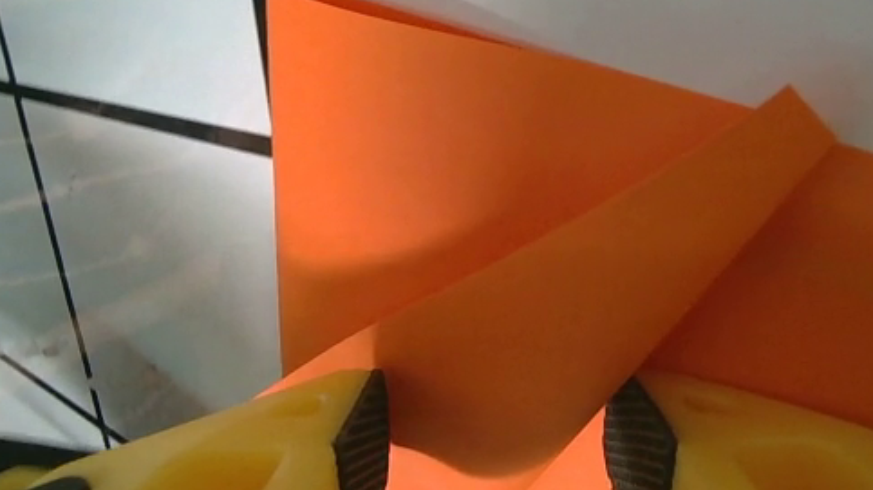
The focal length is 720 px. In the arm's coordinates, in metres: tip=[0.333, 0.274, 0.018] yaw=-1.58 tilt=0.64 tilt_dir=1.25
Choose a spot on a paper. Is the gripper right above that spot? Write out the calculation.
Paper: at (454, 185)
Spot straight below the gripper: (505, 403)
Error right in the picture ≈ -0.009 m
Error up in the picture ≈ 0.028 m
Picture right, in the arm's axes = (cos(yaw), sin(yaw)) = (cos(-1.58), sin(-1.58)) = (-0.009, -1.000)
Picture up, in the arm's axes = (-sin(yaw), cos(yaw)) = (1.000, -0.009)
Move = error right × picture right + error up × picture up = -0.009 × (-0.009, -1.000) + 0.028 × (1.000, -0.009) = (0.028, 0.009) m
Goal = tip + move = (0.333, 0.274) + (0.028, 0.009) = (0.361, 0.283) m
Length of the move = √(0.028² + 0.009²) = 0.029 m
Lined up (within 0.02 m)? 0.029 ≥ 0.02, so no
